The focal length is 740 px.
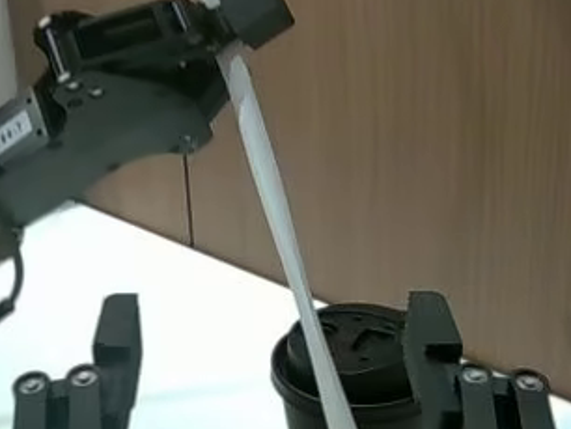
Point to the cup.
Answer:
[364, 362]

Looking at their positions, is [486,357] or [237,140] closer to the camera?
[486,357]

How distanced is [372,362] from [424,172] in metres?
0.212

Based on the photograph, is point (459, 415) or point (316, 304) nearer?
point (459, 415)

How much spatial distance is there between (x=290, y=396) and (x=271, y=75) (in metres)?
0.325

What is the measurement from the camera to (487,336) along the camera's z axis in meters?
0.540

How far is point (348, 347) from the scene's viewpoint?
36.2cm

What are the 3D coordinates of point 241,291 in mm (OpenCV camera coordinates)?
(-41, 70, 674)

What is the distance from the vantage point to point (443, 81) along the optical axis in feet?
1.611

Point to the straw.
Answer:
(262, 168)

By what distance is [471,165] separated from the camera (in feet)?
1.635

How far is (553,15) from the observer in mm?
423

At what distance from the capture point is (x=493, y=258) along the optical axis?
51.2 centimetres

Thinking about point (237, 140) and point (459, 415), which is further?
point (237, 140)

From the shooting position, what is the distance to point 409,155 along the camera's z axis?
0.532 metres

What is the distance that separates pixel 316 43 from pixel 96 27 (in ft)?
1.147

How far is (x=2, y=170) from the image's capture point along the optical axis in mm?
275

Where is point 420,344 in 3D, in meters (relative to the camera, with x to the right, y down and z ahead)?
(0.029, 0.028, 0.162)

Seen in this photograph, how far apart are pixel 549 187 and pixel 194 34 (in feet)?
0.995
